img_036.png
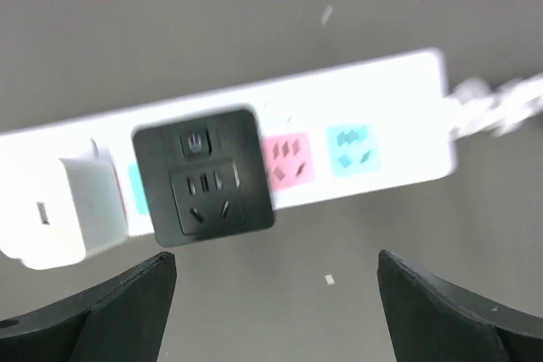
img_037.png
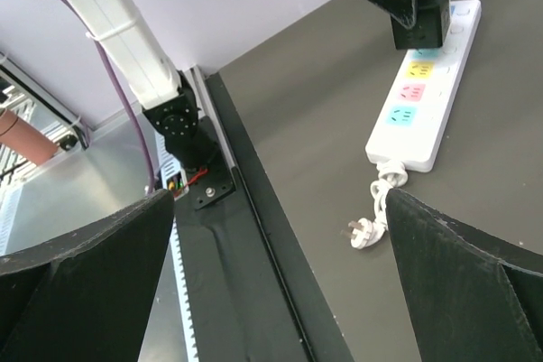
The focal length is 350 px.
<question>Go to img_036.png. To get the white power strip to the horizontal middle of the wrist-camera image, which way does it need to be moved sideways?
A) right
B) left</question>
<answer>B)</answer>
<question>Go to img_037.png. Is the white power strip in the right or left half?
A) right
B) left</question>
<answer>A)</answer>
